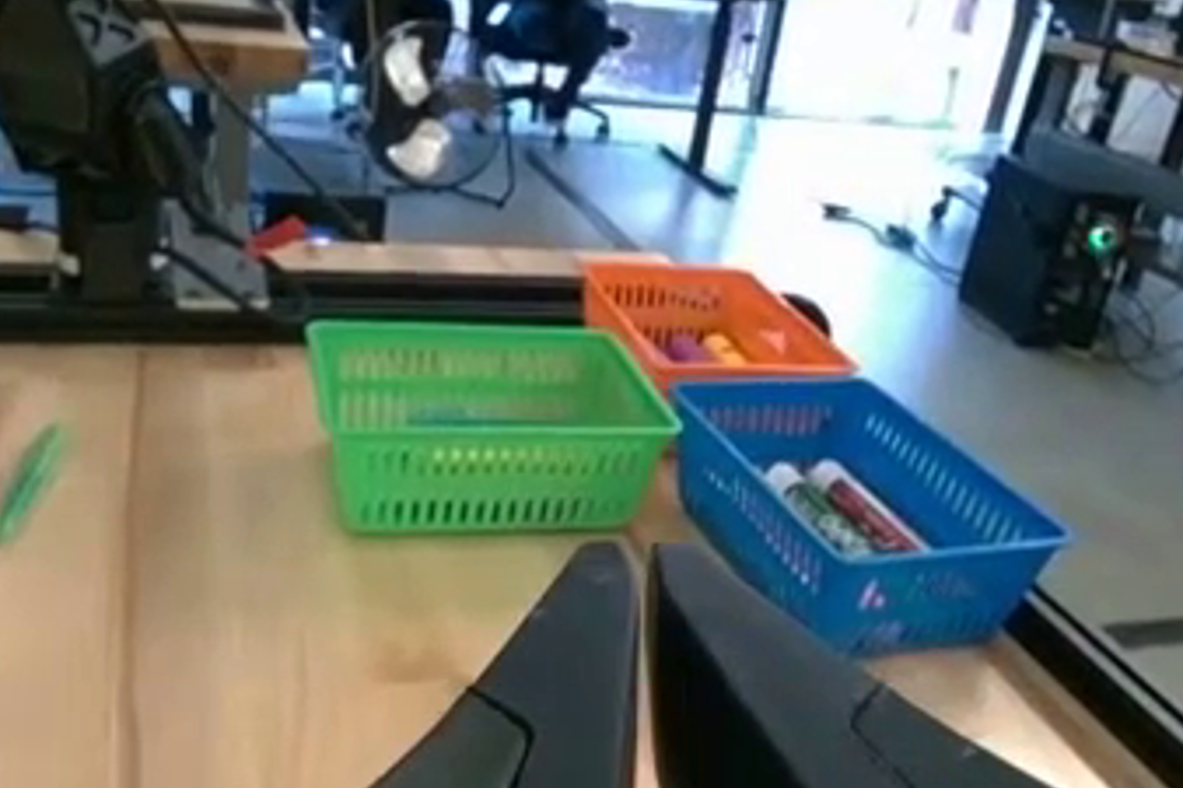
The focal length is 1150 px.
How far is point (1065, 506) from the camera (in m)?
2.43
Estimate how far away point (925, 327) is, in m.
3.38
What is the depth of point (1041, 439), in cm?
272.6
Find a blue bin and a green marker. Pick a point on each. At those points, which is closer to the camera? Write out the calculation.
Blue bin: at (894, 604), depth ≈ 42.8 cm
Green marker: at (40, 467), depth ≈ 49.0 cm
Comparison: 42.8 < 49.0
Closer to the camera: blue bin
